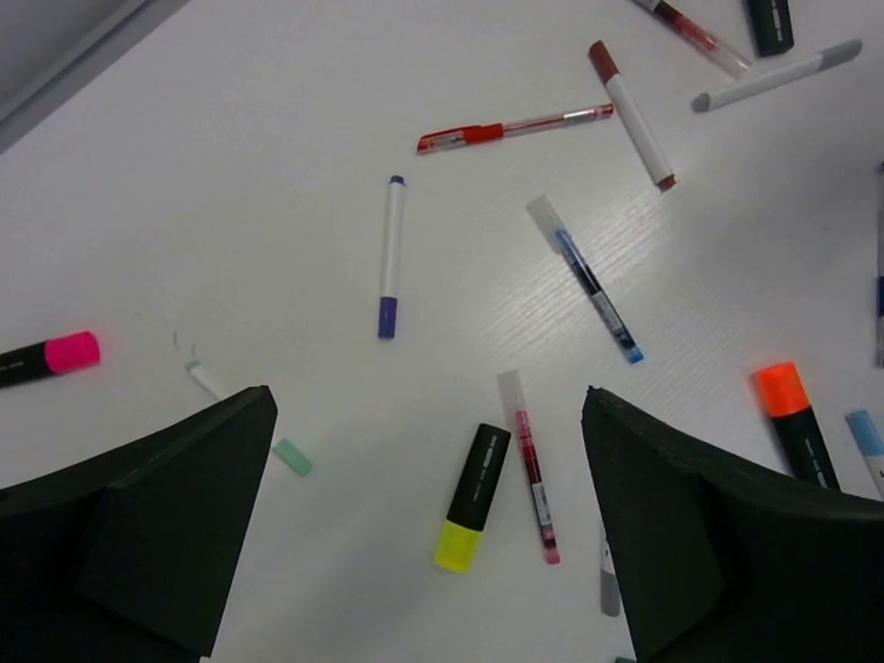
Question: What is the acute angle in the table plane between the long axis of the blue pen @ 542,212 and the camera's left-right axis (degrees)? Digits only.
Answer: 58

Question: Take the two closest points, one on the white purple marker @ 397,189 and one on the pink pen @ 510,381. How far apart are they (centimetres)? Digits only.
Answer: 8.4

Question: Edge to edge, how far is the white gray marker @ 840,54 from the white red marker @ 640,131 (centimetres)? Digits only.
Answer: 3.7

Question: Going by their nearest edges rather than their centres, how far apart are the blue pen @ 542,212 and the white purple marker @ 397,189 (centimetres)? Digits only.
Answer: 9.2

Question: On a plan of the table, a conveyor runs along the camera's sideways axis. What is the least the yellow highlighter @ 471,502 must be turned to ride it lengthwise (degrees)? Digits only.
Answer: 71

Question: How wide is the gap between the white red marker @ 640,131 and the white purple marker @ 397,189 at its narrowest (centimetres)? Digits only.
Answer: 16.6

